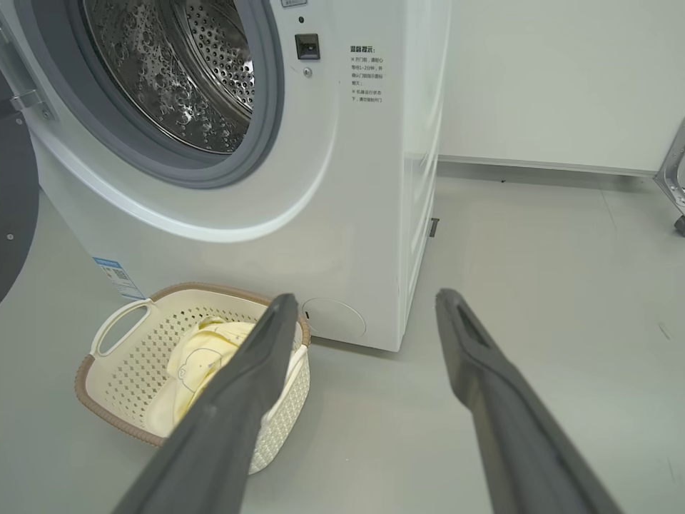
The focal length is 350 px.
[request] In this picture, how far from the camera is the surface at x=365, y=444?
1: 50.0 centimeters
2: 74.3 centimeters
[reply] 1
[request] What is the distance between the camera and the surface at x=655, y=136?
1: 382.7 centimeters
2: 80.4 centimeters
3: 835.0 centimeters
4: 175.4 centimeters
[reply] 2
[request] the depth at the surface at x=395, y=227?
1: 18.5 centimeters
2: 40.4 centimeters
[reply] 2
